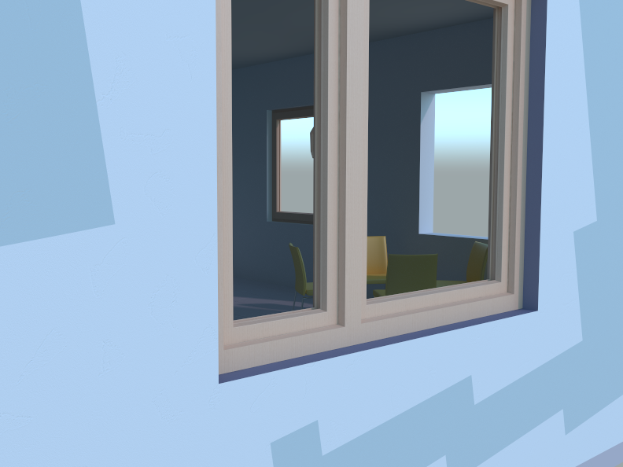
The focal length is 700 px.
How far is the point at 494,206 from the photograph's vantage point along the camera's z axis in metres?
2.70

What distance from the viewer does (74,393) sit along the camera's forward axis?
4.86ft

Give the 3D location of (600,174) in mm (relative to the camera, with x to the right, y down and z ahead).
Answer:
(1220, -247, 2969)

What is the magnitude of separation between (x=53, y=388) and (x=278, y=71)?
6599 mm

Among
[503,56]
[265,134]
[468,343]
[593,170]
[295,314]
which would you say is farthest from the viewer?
[265,134]

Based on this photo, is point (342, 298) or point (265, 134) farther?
point (265, 134)

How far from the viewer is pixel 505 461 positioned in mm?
2620

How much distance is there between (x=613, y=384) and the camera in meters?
3.17

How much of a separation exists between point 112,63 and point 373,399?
4.04 feet

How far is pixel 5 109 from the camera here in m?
1.35

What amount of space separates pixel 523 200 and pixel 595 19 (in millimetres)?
831

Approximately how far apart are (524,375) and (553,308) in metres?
0.30

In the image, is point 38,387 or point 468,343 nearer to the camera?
point 38,387

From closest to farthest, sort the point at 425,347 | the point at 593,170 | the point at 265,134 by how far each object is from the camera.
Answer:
the point at 425,347, the point at 593,170, the point at 265,134

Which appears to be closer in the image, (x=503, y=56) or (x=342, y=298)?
(x=342, y=298)

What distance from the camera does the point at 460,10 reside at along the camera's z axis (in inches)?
212

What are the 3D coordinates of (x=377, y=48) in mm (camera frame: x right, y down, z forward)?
(618, -1745, 6585)

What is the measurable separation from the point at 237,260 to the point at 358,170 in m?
6.47

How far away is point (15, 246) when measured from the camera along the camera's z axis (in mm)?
1381

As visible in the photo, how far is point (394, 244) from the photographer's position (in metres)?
6.55

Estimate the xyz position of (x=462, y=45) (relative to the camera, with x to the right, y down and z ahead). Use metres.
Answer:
(1.27, -1.57, 5.87)

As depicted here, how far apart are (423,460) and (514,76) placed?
1.44m

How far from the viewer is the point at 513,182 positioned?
268 cm
